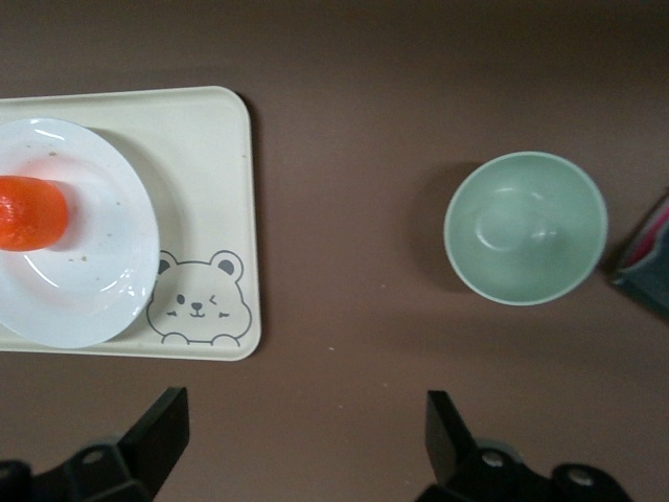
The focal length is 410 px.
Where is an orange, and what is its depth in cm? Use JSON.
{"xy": [33, 208], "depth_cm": 37.8}
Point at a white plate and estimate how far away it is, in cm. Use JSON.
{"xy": [73, 293], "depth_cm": 43.7}
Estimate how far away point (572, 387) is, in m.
0.382
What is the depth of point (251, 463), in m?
0.443
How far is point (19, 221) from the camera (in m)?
0.370
